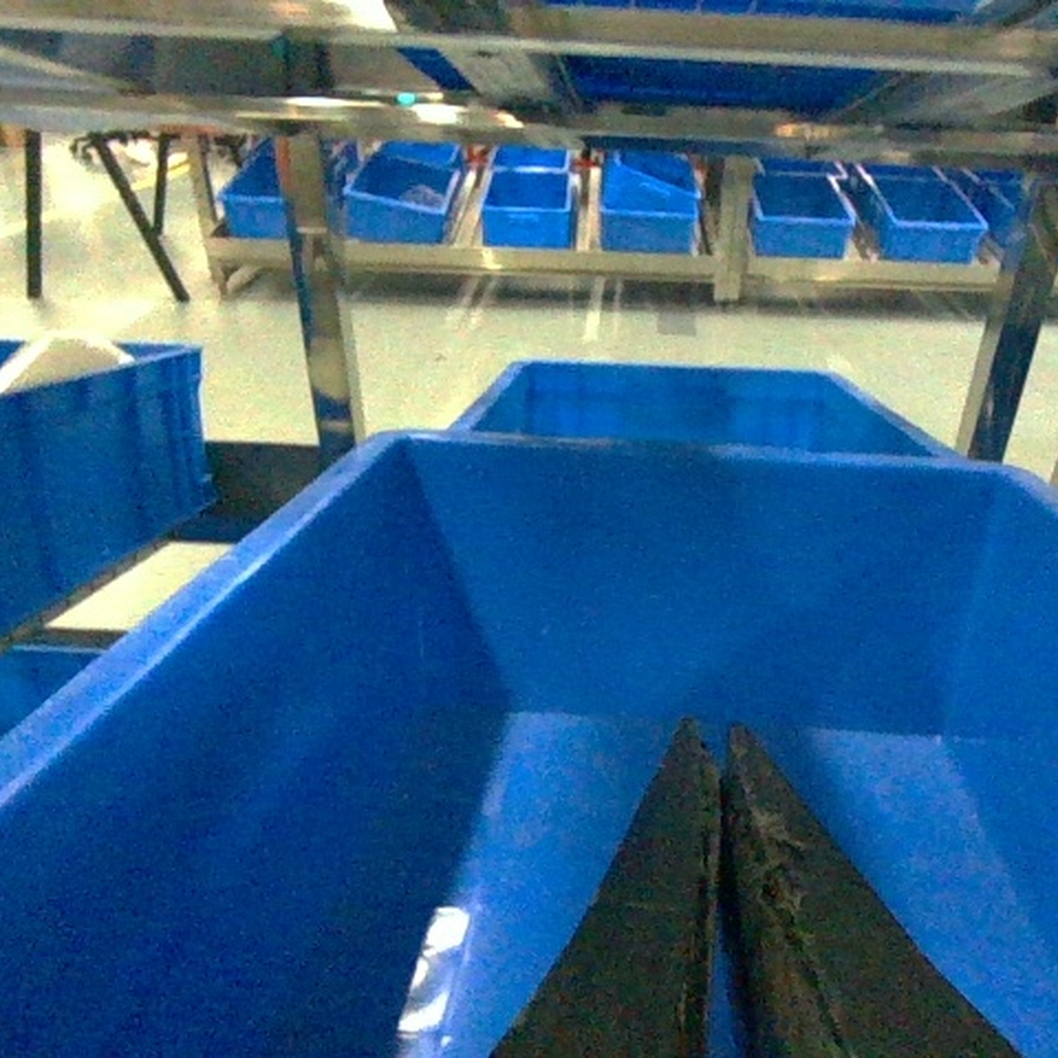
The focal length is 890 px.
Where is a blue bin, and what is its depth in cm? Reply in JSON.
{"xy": [693, 406], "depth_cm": 90.3}
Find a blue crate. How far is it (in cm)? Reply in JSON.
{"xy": [36, 486], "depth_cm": 64.9}
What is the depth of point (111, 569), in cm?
76.5
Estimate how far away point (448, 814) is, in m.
0.454
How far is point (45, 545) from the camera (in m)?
0.664
